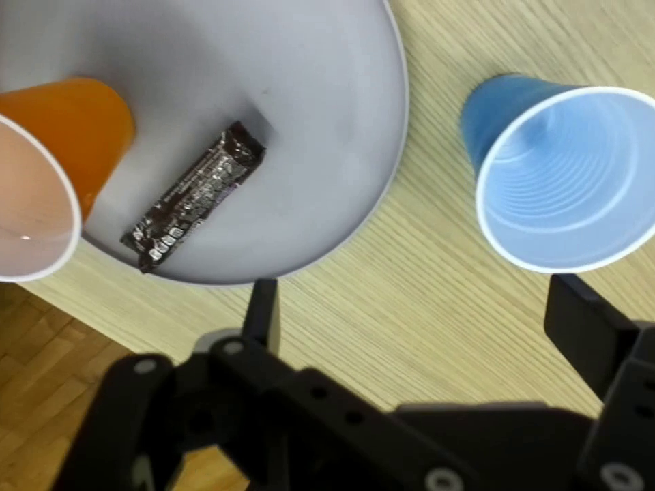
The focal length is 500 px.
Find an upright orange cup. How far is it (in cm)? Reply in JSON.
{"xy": [84, 129], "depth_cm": 26.2}
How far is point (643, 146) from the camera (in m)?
0.24
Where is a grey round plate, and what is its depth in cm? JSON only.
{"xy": [316, 150], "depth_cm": 33.9}
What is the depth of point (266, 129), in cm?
33.4
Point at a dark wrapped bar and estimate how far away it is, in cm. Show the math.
Position in the image: (196, 198)
Endpoints: (176, 182), (208, 215)
Size in the image = sqrt((208 - 176)^2 + (215 - 182)^2) = 46 px
Real size: about 3.0 cm
Depth = focal length * real size / size in the image = 500 * 3.0 / 46 = 32.6 cm
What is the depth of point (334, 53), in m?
0.31
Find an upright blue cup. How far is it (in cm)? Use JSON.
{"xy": [581, 176], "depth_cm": 28.4}
